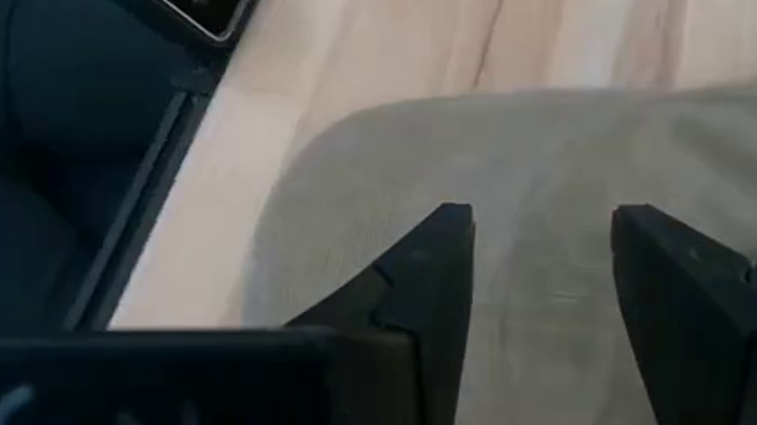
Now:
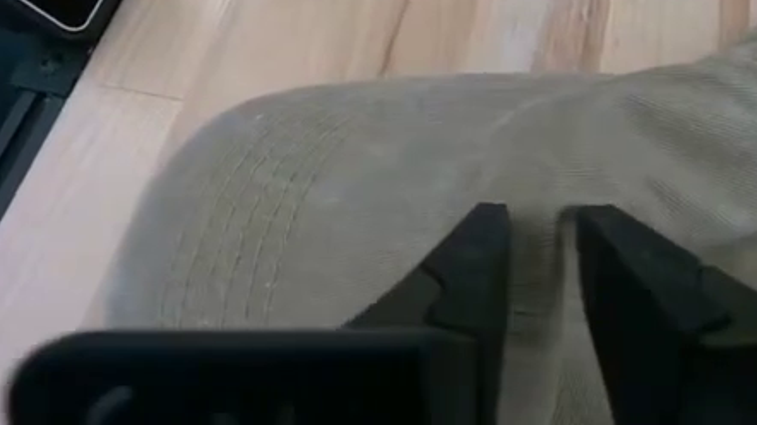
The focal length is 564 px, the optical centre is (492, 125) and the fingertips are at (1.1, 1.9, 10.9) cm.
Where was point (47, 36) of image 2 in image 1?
[198, 46]
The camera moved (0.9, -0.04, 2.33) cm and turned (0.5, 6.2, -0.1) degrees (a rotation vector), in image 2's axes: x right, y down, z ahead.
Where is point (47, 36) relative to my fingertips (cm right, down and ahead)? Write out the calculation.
In image 1: (198, 46)
Lens distortion: small
Corrected for the turn = (198, 46) rotated by (-0.5, -6.2, 0.1) degrees = (116, 45)
Disparity in x = 116 - 47 = 69 px
Pixels from centre = 116 - 492 = -376 px
Depth = (focal length * move right - pixels from centre * move ahead) / disparity = (564 * 0.9 - (-376) * 2.33) / 69 = (507.6 - (-876.08)) / 69 = 1383.68 / 69 = 20.1 cm
Right of the camera ~ -16.1 cm
Down from the camera ~ -3.2 cm
From the fingertips = (right, down, depth) - fingertips = (-16.1, -3.2, 20.1) - (1.1, 1.9, 10.9) = (-17.2, -5.1, 9.2) cm
Between the fingers? no
